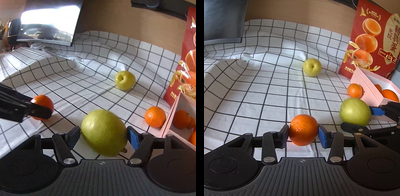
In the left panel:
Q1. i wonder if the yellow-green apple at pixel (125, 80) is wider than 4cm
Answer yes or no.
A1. yes

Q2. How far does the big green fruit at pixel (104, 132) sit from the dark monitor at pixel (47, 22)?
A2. 58.8cm

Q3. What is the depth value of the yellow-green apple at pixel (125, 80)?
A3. 30.6cm

